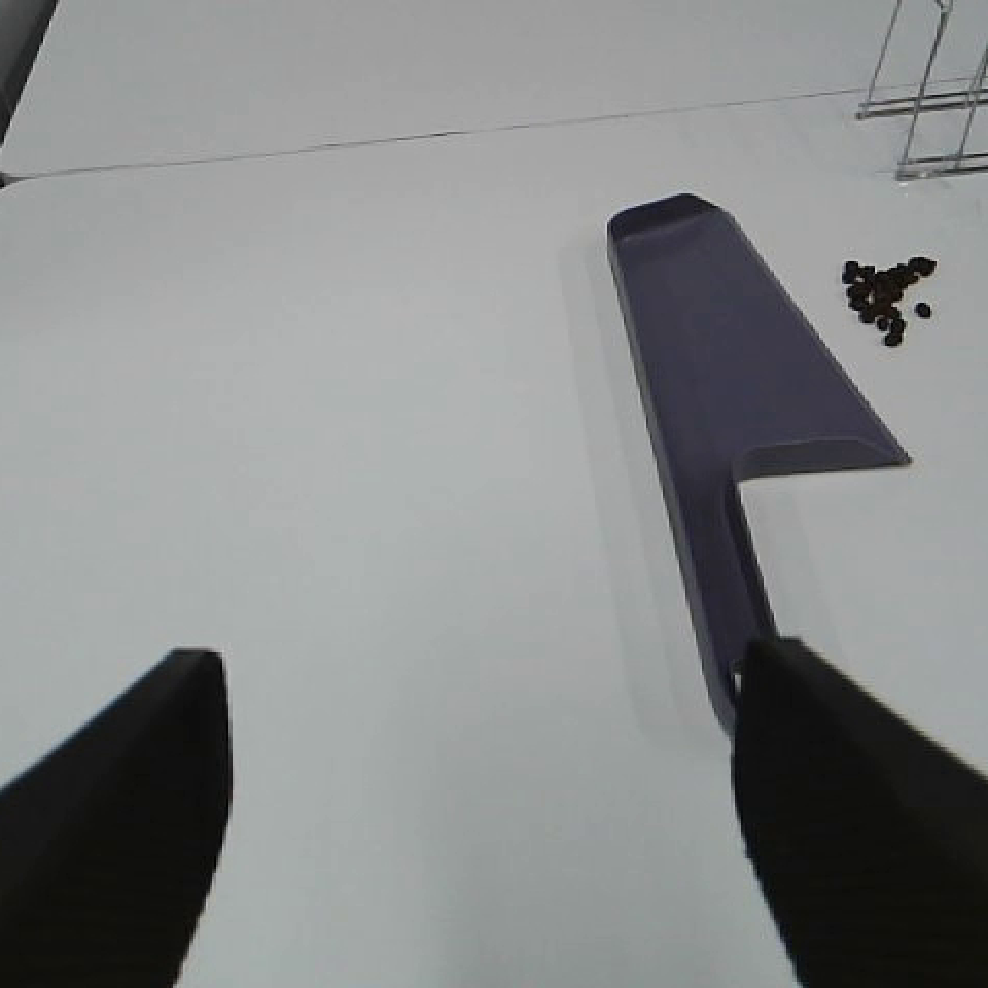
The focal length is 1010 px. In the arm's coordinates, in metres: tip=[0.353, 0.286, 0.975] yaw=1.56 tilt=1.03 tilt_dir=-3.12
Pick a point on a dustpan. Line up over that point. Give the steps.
Dustpan: at (729, 404)
Spot straight below the gripper: below the image
Offset right in the image: about 0.121 m
Offset up in the image: about 0.283 m
Image right, in the arm's axes = (cos(yaw), sin(yaw)) = (cos(1.56), sin(1.56)) = (0.011, 1.000)
Image up, in the arm's axes = (-sin(yaw), cos(yaw)) = (-1.000, 0.011)
Move = offset right * image right + offset up * image up = 0.121 * (0.011, 1.000) + 0.283 * (-1.000, 0.011) = (-0.282, 0.124) m
Target = tip + move = (0.353, 0.286) + (-0.282, 0.124) = (0.071, 0.410) m
Distance to move = sqrt((-0.282)^2 + 0.124^2) = 0.308 m
Lined up before the move (within 0.02 m)? 0.308 >= 0.02, so no
